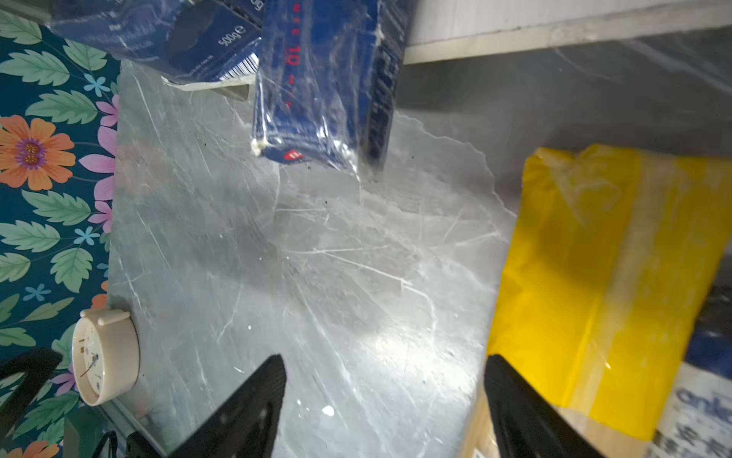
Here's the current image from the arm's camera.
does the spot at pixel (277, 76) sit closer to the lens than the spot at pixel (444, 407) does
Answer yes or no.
Yes
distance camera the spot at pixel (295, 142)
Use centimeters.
Close to 11.4 cm.
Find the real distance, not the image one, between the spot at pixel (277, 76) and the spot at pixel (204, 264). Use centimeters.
Around 29.5 cm, point to point.
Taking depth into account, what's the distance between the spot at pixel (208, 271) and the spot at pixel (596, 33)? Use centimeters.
Somewhere around 39.0 cm.
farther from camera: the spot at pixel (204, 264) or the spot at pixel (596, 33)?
The spot at pixel (204, 264) is farther.
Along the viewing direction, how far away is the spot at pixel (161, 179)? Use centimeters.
36.2 cm from the camera.
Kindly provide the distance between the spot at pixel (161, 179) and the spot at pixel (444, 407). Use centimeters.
About 43.9 cm.
